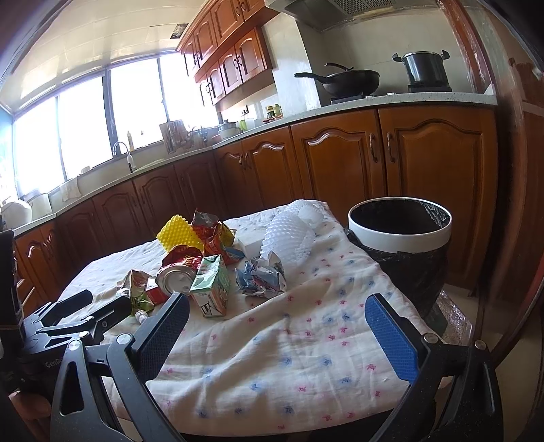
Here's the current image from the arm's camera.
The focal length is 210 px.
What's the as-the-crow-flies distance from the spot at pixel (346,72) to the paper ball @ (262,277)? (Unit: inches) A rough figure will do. 40 inches
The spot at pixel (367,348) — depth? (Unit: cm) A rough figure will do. 16 centimeters
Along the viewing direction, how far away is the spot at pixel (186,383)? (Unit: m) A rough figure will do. 0.16 meters
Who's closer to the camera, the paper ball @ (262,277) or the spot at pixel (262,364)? The spot at pixel (262,364)
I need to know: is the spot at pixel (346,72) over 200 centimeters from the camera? No
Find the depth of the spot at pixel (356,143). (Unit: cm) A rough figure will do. 74 centimeters
